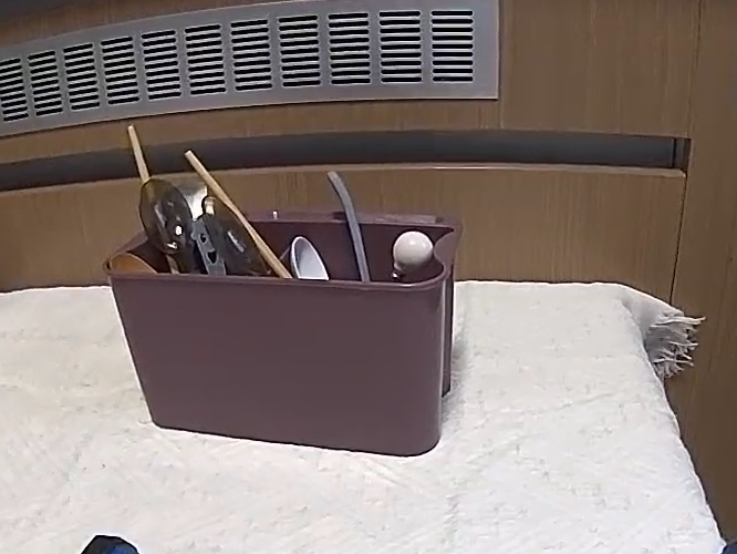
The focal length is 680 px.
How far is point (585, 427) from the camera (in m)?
0.38
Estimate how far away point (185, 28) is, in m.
0.46
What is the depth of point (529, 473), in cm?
35.1
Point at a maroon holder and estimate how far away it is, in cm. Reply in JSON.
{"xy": [336, 361], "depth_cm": 34.0}
